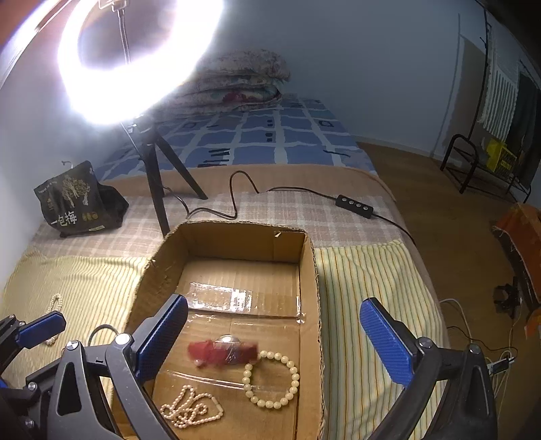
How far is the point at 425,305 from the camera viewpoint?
213 mm

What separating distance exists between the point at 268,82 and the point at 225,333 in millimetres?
984

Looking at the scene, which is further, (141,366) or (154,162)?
(154,162)

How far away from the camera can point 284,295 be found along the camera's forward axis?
9.45 inches

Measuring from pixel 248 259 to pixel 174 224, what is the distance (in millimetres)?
161

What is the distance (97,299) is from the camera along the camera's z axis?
224mm

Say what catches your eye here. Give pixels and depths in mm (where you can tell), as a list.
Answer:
- cream bead bracelet [271, 379]
- dark snack bag [78, 200]
- white pearl strand [54, 305]
- black tripod [159, 183]: 290 mm
- open cardboard box [309, 271]: 212 mm
- pearl necklace [193, 411]

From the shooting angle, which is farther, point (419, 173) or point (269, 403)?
point (419, 173)

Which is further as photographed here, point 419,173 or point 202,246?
point 419,173

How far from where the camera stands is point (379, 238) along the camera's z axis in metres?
0.31

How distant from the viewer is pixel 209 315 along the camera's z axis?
0.22 meters

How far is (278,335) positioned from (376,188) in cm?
37.3

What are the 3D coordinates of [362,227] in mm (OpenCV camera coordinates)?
(152, -14, 325)

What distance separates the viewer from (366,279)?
0.25 metres

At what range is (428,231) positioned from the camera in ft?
2.65

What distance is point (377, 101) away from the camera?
1.19 metres

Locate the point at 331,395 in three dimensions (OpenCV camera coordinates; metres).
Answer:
(0.061, 0.165, 0.161)

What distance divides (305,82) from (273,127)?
823 millimetres
